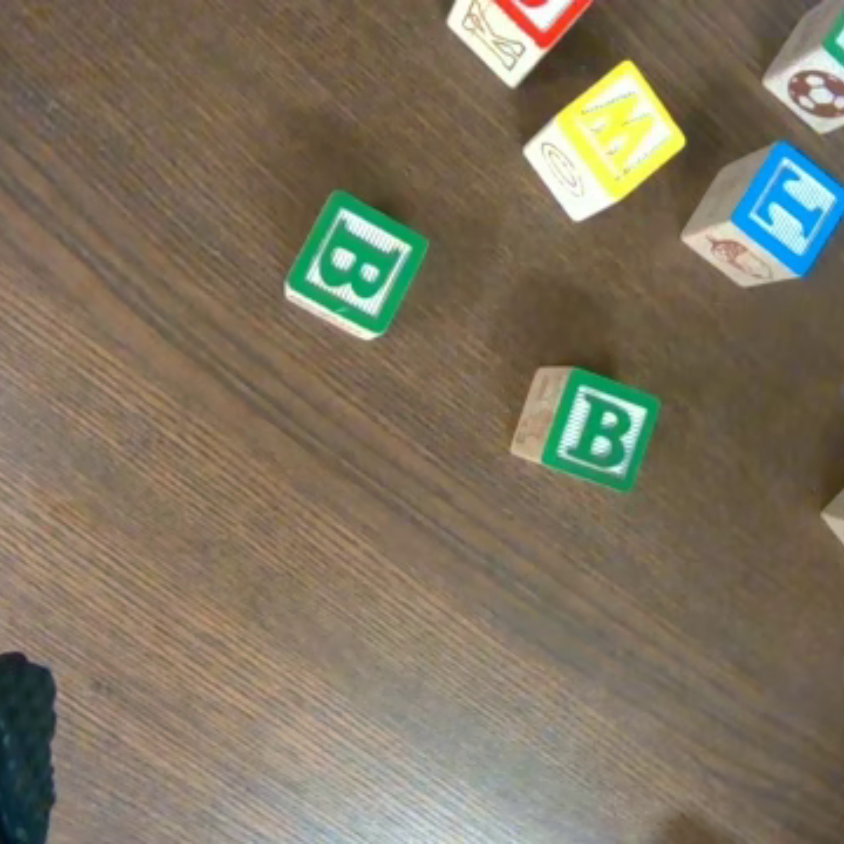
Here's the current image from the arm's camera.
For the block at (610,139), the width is 40 millimetres.
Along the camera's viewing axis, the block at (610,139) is 216 millimetres out.
